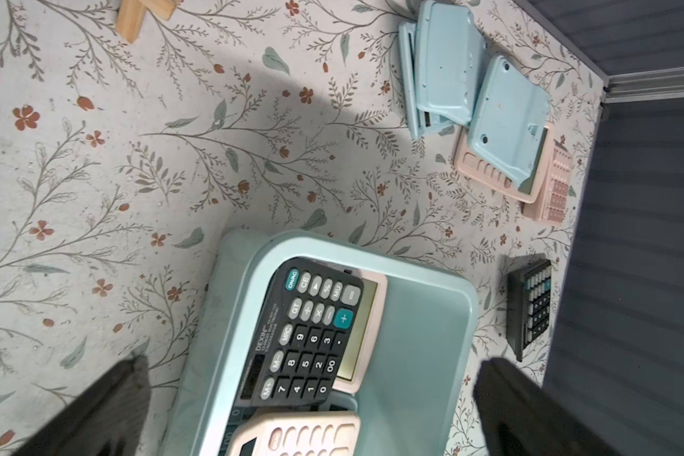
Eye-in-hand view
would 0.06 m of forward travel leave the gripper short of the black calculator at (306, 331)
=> yes
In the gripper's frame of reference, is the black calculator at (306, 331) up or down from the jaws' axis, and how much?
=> down 0.161 m
